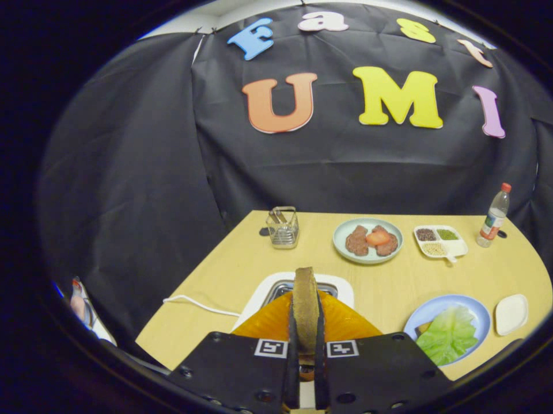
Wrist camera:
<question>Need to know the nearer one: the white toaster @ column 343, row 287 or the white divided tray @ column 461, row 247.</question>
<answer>the white toaster</answer>
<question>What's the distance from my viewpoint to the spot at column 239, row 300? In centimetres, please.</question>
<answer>36.2 centimetres</answer>
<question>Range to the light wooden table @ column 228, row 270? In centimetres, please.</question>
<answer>47.0 centimetres</answer>
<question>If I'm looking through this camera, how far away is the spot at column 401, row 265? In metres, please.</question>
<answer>0.359 metres</answer>
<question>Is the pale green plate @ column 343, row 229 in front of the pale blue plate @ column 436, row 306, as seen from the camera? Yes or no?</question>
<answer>no</answer>
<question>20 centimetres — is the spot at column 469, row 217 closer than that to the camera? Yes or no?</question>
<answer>no</answer>
